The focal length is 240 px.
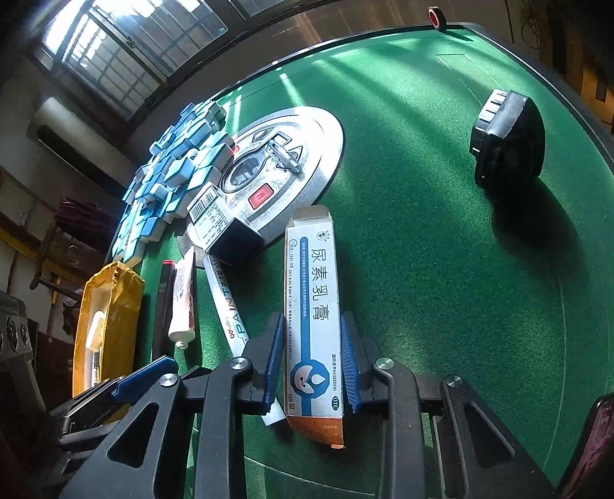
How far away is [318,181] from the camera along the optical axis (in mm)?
187

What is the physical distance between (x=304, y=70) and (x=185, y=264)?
0.39 m

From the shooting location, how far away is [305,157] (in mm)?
207

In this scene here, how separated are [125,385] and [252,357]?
0.380 ft

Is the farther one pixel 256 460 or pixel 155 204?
pixel 155 204

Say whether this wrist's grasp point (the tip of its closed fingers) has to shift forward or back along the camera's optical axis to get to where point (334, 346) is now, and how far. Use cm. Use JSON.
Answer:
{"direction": "back", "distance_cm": 2.1}

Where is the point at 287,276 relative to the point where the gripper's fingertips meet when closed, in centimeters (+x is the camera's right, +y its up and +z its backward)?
(-1.3, 2.7, -0.3)

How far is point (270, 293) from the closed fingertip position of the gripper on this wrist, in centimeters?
4.7

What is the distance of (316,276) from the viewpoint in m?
0.13

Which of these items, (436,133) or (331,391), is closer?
(331,391)

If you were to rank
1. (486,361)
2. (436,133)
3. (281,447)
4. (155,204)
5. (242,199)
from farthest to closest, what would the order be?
(155,204), (242,199), (436,133), (281,447), (486,361)

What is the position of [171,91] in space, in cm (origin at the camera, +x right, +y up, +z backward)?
(-87.4, 107.4, -102.3)

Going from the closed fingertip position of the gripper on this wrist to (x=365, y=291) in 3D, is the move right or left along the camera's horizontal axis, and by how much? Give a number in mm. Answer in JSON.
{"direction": "right", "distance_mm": 32}

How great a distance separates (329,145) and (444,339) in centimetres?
18.5

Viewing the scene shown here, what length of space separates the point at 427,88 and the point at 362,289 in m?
0.23

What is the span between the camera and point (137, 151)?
4.465ft

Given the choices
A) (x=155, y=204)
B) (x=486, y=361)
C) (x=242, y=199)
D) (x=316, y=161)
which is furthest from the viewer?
(x=155, y=204)

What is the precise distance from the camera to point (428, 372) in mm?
100

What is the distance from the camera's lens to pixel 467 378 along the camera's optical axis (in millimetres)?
89

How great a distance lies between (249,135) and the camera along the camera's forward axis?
287 millimetres

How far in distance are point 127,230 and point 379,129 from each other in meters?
0.43

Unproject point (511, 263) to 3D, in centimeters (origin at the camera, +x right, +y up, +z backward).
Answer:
(11.7, -0.2, -9.8)

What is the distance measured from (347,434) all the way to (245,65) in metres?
1.44

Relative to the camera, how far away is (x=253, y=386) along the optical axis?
7.3 cm

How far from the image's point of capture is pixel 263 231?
19.1cm

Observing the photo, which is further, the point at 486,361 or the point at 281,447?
the point at 281,447

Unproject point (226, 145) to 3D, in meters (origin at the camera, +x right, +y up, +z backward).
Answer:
(-0.106, 0.148, -0.265)
